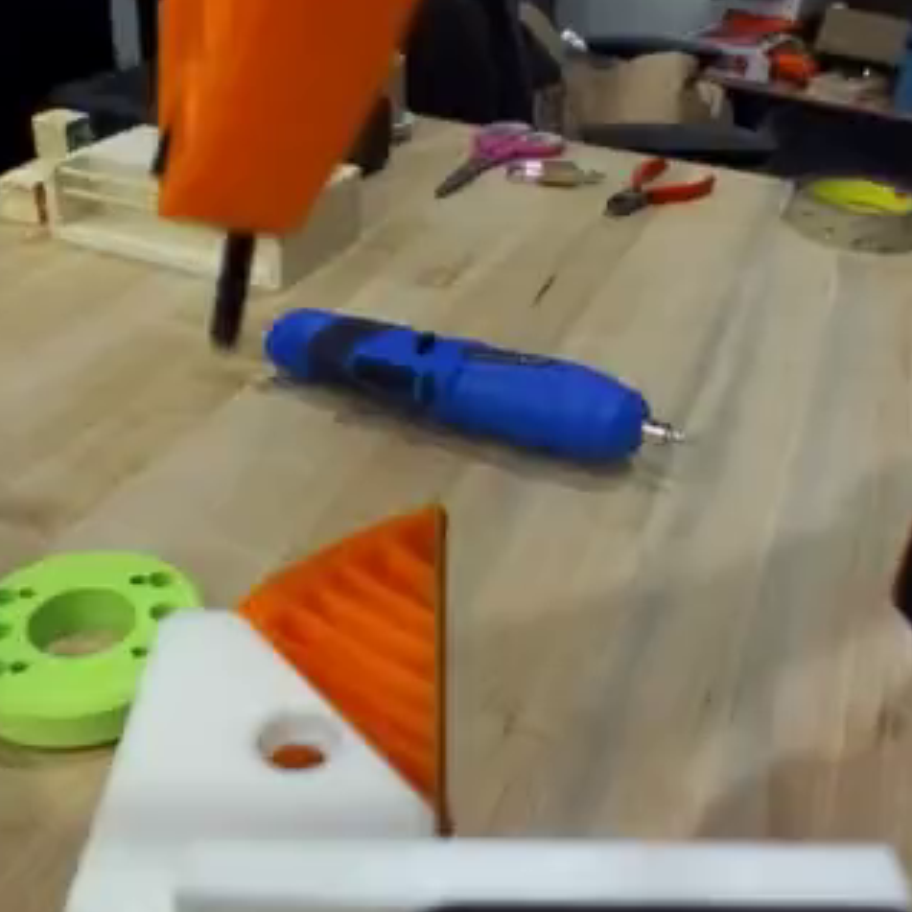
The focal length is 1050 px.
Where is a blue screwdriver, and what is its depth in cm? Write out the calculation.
Pixel: (533, 401)
Edge pixels: (268, 332), (683, 440)
Span in the image = sqrt((683 - 268)**2 + (440 - 332)**2) = 429 px
Physical span ~ 22.5 cm
Distance = focal length * physical span / span in the image = 1050 * 22.5 / 429 = 55.1 cm
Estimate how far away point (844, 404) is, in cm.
58.8
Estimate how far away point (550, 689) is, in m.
0.391
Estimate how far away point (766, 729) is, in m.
0.380
